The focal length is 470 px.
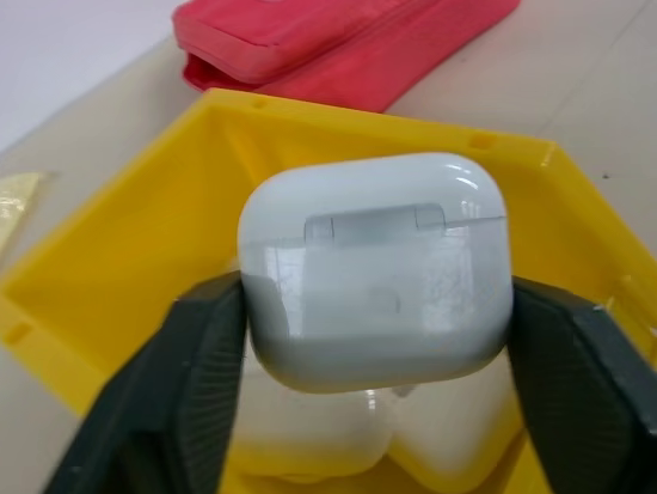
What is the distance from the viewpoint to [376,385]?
8.6 centimetres

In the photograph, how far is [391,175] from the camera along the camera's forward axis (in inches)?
3.51

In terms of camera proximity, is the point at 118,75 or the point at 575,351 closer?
the point at 575,351

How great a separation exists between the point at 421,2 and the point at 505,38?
3.18 inches

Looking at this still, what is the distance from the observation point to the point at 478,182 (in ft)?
0.284

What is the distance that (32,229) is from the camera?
0.349 metres

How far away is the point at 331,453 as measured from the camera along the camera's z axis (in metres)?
0.126

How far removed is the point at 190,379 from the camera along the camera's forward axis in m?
0.065

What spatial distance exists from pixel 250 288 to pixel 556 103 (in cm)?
23.3

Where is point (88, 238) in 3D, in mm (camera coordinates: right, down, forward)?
(-88, -3, 174)

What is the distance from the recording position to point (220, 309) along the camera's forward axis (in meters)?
0.084

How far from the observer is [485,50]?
31.3 cm

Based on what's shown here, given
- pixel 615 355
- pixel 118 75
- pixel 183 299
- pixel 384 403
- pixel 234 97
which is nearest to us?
pixel 615 355

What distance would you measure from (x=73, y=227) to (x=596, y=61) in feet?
0.939

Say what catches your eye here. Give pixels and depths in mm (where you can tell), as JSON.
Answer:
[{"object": "case", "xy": [373, 267], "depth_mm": 85}, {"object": "bin", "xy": [129, 232]}]

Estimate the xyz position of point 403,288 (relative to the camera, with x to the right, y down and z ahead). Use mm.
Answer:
(13, 8, 84)

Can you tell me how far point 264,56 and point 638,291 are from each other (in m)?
0.239

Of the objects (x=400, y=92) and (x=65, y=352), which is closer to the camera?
(x=65, y=352)
